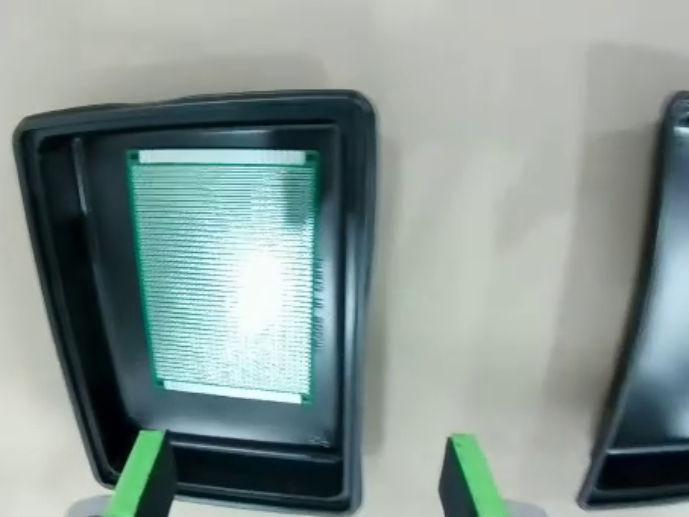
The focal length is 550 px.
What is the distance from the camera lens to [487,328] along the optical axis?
23.0cm

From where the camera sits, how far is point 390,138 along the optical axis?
203 millimetres

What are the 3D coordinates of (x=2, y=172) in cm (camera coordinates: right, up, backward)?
(-16.1, 4.4, -22.0)

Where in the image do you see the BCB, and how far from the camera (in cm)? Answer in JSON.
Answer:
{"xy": [226, 269], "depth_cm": 22.8}

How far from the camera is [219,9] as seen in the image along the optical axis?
18.9cm

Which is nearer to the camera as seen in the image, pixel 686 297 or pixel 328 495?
pixel 686 297

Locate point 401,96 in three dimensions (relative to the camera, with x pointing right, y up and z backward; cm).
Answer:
(2.2, 6.1, -19.7)

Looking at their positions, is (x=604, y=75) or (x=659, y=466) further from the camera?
(x=659, y=466)

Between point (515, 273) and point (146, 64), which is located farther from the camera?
point (515, 273)

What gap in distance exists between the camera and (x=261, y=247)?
22.3 cm

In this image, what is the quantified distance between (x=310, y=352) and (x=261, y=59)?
0.13m

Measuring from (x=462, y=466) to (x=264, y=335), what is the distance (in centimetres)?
13.8

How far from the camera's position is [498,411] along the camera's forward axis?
24.5cm

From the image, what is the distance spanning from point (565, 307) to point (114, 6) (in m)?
0.23

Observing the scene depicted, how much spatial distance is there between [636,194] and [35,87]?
0.26 m

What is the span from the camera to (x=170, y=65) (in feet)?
0.65

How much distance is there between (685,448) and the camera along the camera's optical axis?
24.0 centimetres

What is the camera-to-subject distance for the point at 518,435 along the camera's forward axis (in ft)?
0.82
